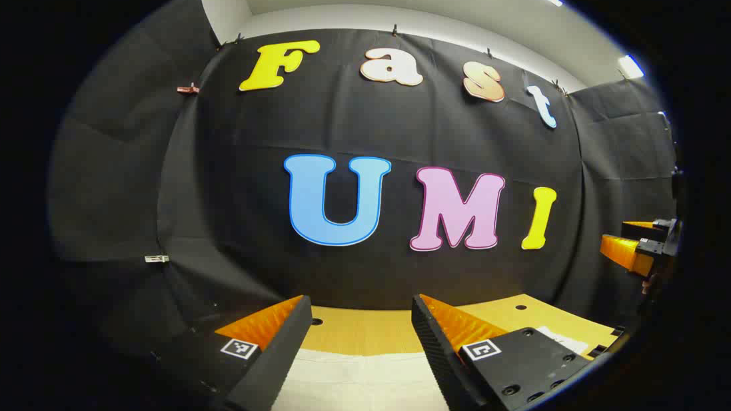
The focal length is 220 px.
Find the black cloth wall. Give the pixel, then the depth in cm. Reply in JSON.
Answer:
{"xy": [364, 145], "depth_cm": 59.9}

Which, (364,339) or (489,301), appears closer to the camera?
(364,339)

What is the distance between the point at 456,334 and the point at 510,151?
762 millimetres

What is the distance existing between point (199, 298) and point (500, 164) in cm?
121.3

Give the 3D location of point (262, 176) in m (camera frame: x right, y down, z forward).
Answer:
(-0.325, -0.102, 0.611)

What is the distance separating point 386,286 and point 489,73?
1.00 meters

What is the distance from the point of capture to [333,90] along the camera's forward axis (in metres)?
0.57

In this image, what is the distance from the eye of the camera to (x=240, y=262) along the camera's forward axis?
0.66 metres

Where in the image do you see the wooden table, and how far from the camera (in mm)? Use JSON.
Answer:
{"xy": [364, 332], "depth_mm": 585}

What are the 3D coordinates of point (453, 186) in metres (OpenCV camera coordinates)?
(0.272, -0.067, 0.618)

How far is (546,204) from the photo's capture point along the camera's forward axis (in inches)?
24.69

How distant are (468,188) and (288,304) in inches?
25.15

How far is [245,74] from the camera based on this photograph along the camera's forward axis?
0.57 metres

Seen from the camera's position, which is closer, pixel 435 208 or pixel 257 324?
pixel 257 324

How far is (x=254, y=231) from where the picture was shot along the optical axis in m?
0.64

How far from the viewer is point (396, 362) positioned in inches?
15.95

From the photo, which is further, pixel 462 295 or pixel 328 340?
pixel 462 295

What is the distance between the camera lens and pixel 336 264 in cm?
65.7

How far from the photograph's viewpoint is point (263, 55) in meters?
0.56
